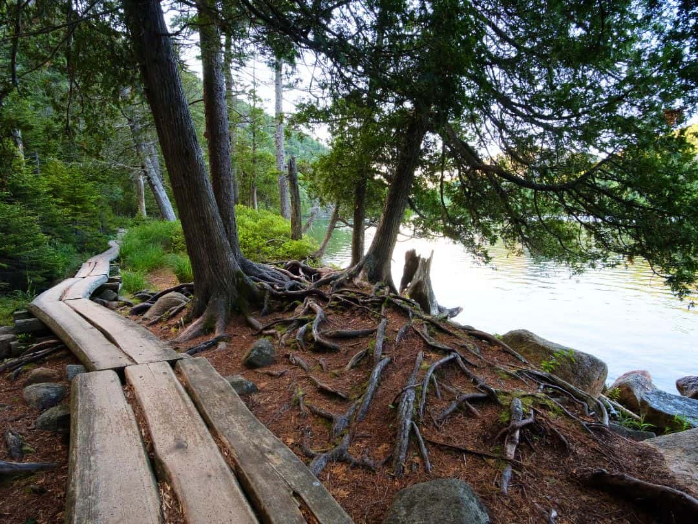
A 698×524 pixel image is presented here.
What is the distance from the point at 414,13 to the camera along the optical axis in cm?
338

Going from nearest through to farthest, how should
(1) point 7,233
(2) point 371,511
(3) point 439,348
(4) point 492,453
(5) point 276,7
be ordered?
1. (2) point 371,511
2. (4) point 492,453
3. (5) point 276,7
4. (3) point 439,348
5. (1) point 7,233

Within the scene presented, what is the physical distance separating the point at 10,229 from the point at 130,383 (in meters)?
6.50

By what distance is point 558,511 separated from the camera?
2348 mm

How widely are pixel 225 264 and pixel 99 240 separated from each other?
8800mm

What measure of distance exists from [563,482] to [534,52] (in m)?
5.54

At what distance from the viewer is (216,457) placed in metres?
1.93

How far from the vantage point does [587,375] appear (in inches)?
206

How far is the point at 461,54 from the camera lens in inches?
127

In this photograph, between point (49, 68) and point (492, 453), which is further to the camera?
point (49, 68)

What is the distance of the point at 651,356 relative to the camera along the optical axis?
1039cm

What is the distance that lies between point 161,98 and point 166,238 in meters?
9.84

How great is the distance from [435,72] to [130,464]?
3889 mm

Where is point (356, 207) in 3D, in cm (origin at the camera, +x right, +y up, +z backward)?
(21, 149, -955)

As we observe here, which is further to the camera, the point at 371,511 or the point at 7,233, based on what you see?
the point at 7,233

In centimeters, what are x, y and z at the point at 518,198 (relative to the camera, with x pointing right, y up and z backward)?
(355, 132, -726)

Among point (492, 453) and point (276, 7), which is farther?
point (276, 7)

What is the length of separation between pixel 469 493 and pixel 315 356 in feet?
8.87

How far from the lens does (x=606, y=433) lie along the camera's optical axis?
323 centimetres

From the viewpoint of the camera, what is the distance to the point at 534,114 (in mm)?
5406

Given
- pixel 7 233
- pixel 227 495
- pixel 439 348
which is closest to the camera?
pixel 227 495

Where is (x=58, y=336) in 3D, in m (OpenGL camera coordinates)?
(-3.80, -0.98, -4.53)

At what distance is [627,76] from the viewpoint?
193 inches
